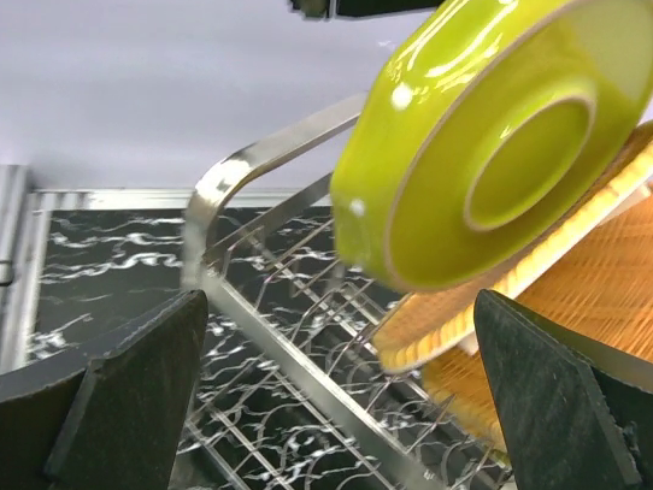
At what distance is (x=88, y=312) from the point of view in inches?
25.14

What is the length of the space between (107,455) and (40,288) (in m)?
0.65

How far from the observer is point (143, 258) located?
27.91 inches

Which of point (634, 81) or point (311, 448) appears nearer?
point (634, 81)

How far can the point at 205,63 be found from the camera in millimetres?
685

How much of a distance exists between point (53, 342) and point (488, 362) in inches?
24.28

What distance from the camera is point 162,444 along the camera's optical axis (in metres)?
0.12

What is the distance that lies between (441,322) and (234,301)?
0.406 feet

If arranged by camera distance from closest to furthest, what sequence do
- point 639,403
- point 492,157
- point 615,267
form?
point 639,403 < point 492,157 < point 615,267

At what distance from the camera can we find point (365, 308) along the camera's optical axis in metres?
0.74

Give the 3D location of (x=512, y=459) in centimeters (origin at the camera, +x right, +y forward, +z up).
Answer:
(4.7, 11.6, -5.4)

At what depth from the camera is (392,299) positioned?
2.513 ft

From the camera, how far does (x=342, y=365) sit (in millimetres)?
673

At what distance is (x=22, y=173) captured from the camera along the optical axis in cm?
75.4

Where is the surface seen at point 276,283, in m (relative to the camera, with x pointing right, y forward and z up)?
(-0.077, 0.735, -0.059)

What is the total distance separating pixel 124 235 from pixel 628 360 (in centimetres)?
73.8

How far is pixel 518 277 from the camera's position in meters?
0.19

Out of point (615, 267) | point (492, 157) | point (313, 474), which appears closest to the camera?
point (492, 157)

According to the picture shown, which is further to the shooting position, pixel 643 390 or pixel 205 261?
pixel 205 261

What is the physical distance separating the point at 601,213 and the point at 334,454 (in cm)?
49.9

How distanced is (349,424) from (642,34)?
237 mm

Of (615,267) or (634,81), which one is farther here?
(615,267)

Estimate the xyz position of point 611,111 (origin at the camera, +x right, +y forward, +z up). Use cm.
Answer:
(14.0, 22.3, 6.6)
